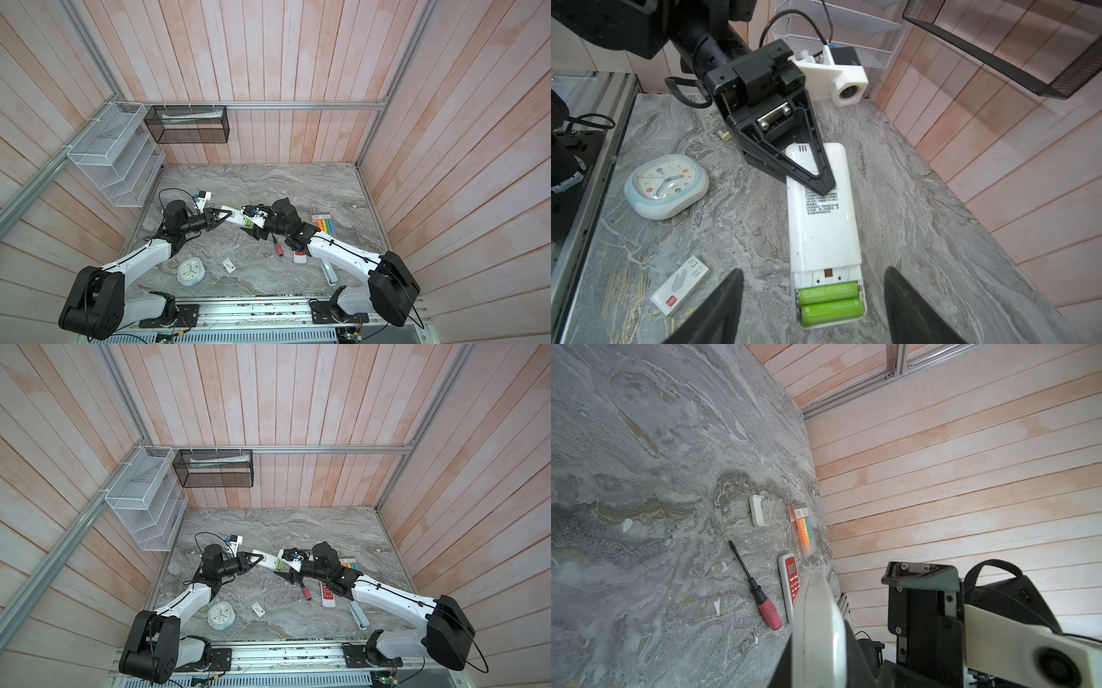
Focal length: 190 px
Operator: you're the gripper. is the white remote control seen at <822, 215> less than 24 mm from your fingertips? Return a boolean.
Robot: False
